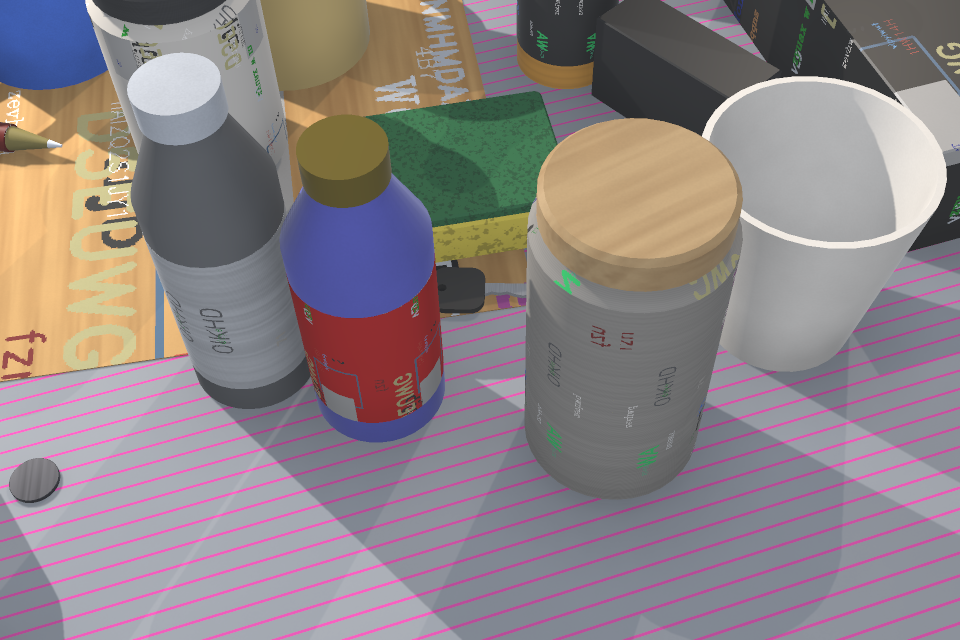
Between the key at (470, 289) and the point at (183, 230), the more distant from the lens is the key at (470, 289).
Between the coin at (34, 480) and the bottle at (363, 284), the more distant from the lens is the coin.
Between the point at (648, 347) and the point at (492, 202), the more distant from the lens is the point at (492, 202).
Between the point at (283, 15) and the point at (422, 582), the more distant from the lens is the point at (283, 15).
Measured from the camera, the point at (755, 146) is 18.8 inches away.
